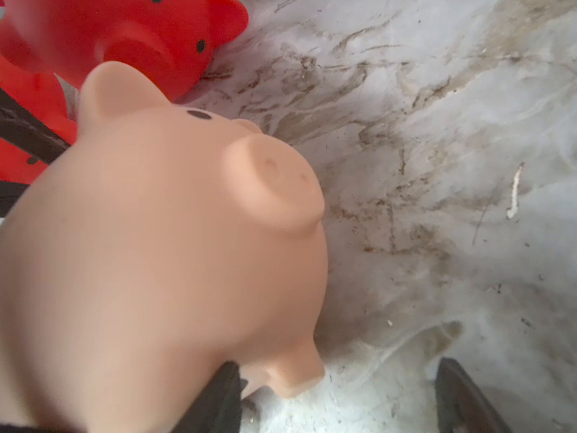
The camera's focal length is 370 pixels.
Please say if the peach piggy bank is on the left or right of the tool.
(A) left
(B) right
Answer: A
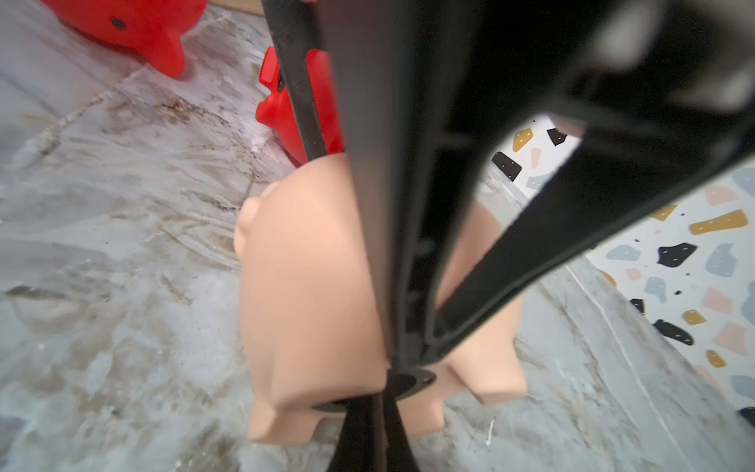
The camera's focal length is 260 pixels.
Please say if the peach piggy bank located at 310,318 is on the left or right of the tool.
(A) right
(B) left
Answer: B
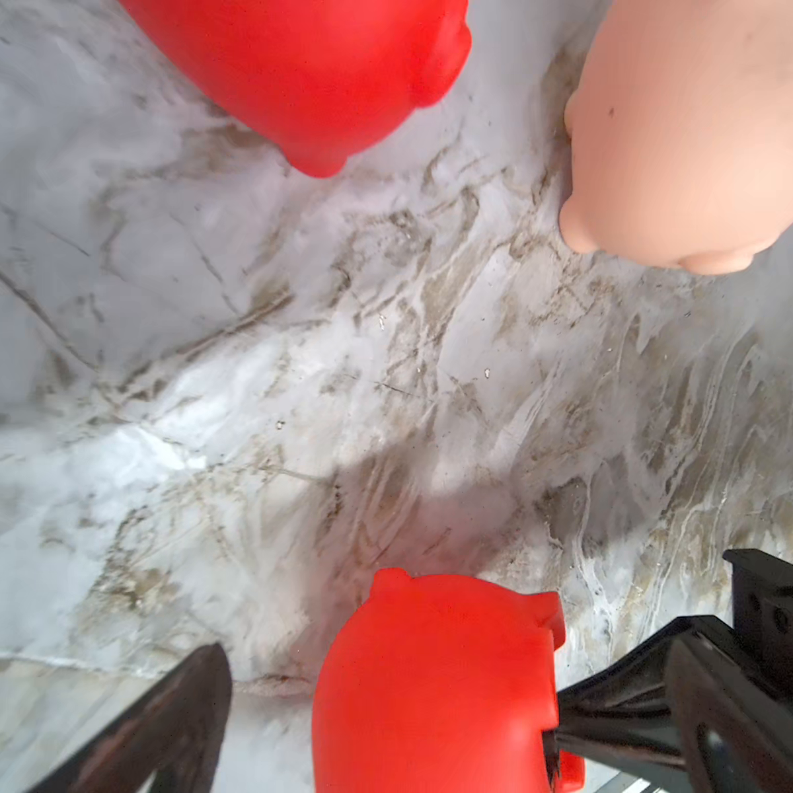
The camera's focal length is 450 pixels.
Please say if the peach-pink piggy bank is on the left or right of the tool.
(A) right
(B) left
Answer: A
